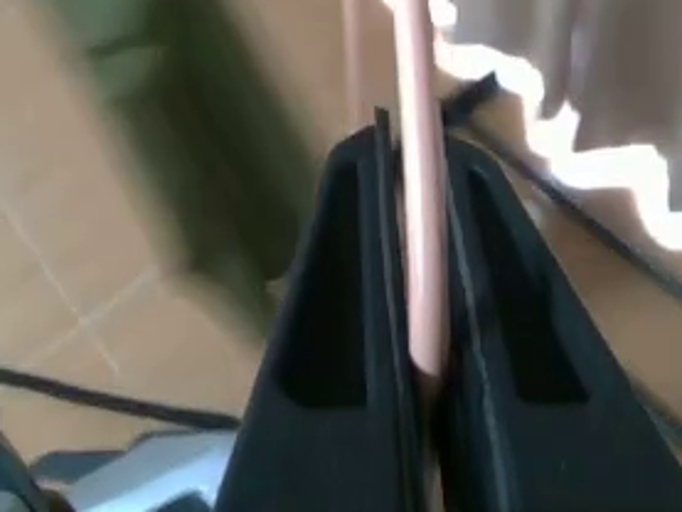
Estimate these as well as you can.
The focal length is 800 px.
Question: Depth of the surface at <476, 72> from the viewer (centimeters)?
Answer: The camera is 133.8 cm from the surface at <476, 72>.

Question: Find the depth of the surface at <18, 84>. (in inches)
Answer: 60.2 in from the camera.

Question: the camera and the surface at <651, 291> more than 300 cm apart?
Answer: Nope.

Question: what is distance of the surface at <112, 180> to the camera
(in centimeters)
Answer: Depth: 139.9 cm.

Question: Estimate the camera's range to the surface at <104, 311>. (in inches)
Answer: Close to 50.9 in.

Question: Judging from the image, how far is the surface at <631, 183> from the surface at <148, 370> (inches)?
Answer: About 30.9 in, straight-line.

